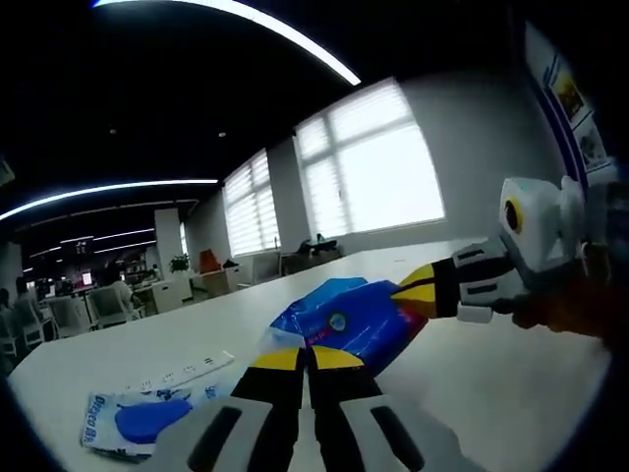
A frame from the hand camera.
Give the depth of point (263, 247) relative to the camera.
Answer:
about 3.56 metres
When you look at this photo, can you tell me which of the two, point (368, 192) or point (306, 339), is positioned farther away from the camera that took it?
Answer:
point (368, 192)
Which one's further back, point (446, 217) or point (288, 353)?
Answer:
point (446, 217)
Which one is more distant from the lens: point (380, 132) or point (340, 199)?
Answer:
point (340, 199)
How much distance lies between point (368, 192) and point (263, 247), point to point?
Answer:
about 2.06 metres
